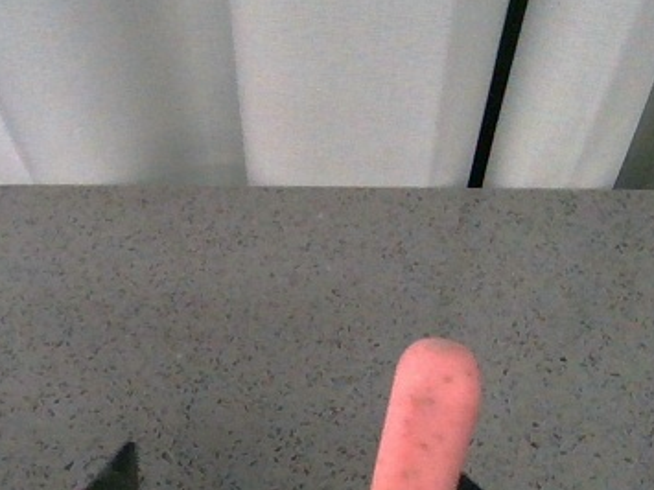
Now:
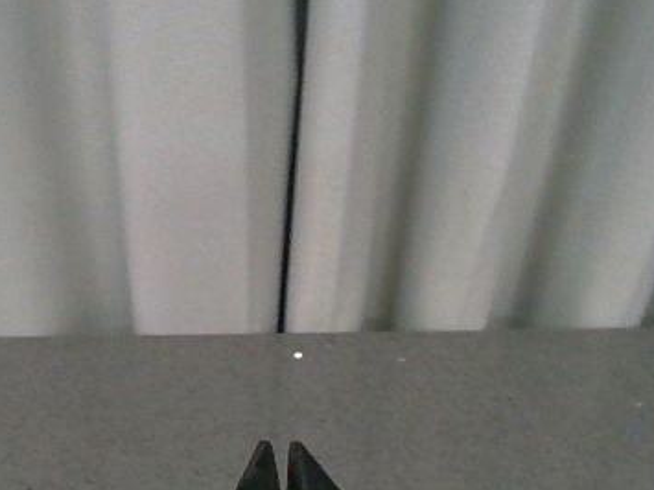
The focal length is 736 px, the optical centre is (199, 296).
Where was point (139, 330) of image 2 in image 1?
[256, 181]
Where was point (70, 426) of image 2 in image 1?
[141, 354]
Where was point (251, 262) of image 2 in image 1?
[451, 72]
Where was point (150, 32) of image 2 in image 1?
out of view
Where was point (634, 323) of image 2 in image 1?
out of view
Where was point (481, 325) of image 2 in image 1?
out of view
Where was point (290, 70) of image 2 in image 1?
out of view
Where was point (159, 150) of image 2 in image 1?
out of view
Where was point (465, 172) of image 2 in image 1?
out of view
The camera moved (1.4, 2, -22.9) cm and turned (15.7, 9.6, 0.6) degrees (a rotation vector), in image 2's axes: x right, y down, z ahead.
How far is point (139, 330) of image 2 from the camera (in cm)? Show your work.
Match in image 1: (256, 181)
Lens distortion: small
Corrected for the turn = (256, 181) rotated by (-15.7, -9.6, -0.6) degrees = (131, 385)
Disparity in y = 385 - 330 = 55 px
Pixels from centre = 385 - 296 = 89 px
Depth = (focal length * move down - pixels from centre * move ahead) / disparity = (736 * 2 - 89 * (-22.9)) / 55 = (1472 - (-2038.1)) / 55 = 3510.1 / 55 = 63.8 cm
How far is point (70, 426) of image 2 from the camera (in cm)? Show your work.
Match in image 1: (141, 354)
Lens distortion: small
Corrected for the turn = (141, 354) rotated by (-15.7, -9.6, -0.6) degrees = (7, 574)
Disparity in y = 574 - 426 = 148 px
Pixels from centre = 574 - 296 = 278 px
Depth = (focal length * move down - pixels from centre * move ahead) / disparity = (736 * 2 - 278 * (-22.9)) / 148 = (1472 - (-6366.2)) / 148 = 7838.2 / 148 = 53.0 cm
